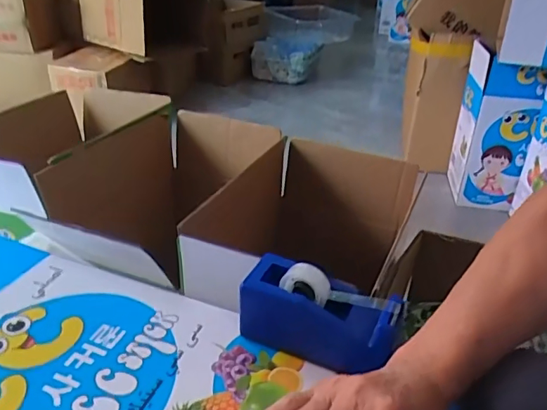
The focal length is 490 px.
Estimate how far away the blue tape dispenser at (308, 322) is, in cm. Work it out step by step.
Endpoints: (240, 285), (390, 356)
True size ≈ 15.7 cm
Apparent size = sqrt((390 - 240)^2 + (356 - 285)^2) = 166 px
Distance from the camera = focal length * true size / apparent size = 490 * 15.7 / 166 = 46.3 cm
